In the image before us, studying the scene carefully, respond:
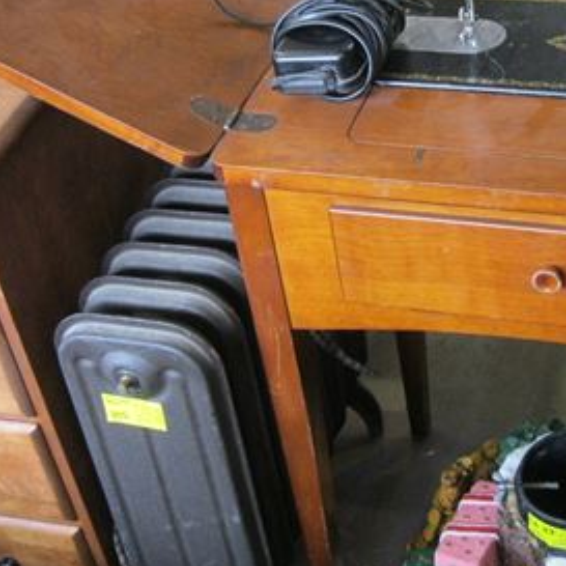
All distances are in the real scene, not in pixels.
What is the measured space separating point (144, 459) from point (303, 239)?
16.4 inches

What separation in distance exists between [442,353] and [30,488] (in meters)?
0.85

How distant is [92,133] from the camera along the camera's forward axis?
1501mm

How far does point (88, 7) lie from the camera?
1.33m

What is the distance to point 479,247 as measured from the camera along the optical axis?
1.14 metres

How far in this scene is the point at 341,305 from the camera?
4.13 feet

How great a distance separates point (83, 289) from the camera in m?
1.44

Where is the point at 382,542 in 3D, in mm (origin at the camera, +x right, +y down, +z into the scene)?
(153, 394, 1887)

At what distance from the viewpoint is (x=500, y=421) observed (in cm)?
202

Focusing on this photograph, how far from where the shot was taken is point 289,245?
1227 millimetres

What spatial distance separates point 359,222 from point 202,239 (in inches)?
15.3

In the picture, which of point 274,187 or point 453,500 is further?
point 453,500

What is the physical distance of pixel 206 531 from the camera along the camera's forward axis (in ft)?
5.15

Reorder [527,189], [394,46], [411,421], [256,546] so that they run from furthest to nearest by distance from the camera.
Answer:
[411,421] → [256,546] → [394,46] → [527,189]

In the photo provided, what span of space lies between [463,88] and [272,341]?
1.14ft

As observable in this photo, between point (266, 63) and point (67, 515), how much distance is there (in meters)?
0.65

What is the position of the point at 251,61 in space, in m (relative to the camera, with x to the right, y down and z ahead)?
(-0.04, -0.25, 1.34)

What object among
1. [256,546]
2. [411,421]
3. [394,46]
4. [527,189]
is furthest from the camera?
[411,421]

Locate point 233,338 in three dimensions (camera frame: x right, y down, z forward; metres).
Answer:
(-0.06, 0.06, 1.42)

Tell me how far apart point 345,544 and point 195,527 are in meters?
0.40

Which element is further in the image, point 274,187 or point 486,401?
point 486,401

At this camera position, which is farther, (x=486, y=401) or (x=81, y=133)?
(x=486, y=401)

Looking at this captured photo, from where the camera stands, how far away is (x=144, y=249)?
1.49 meters
